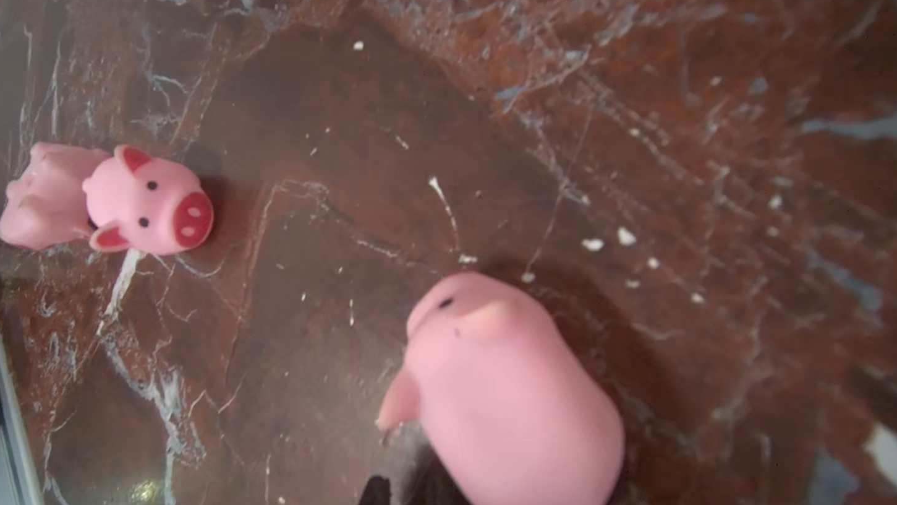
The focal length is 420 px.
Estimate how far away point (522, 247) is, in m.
0.09
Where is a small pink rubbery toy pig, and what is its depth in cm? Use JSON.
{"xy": [519, 420], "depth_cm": 6.6}
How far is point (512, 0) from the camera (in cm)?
10.0
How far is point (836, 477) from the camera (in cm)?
6.5
